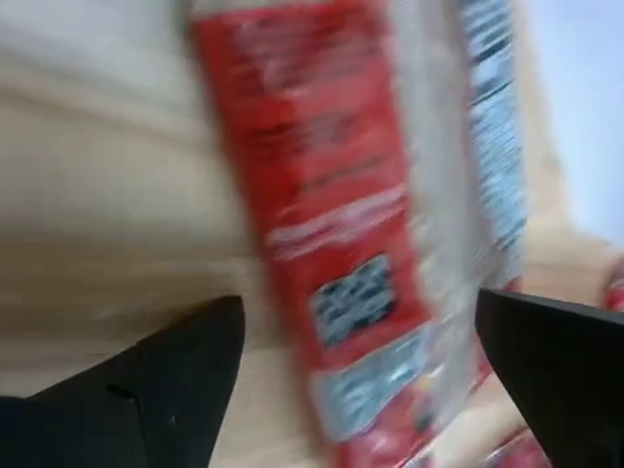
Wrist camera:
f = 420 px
(1) Of the spot at pixel (333, 330) and the spot at pixel (105, 274), which has the smaller depth?
Solution: spot at pixel (105, 274)
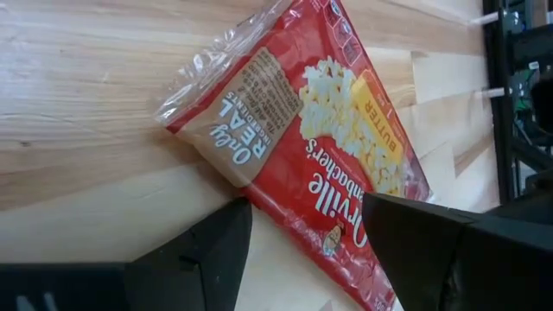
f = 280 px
(2) Of the spot at pixel (452, 65) and the spot at pixel (130, 27), which has the smaller depth?
Solution: spot at pixel (130, 27)
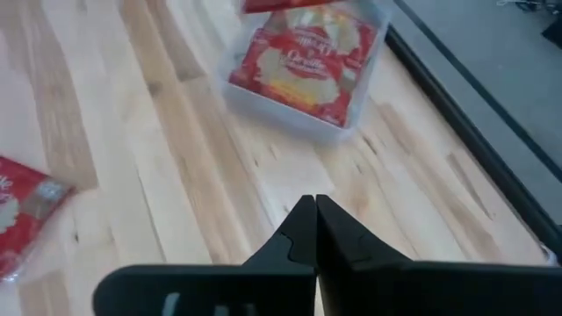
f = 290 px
(3) Of the spot at pixel (522, 13) and the spot at pixel (443, 211), which has the smaller depth?
Solution: spot at pixel (443, 211)
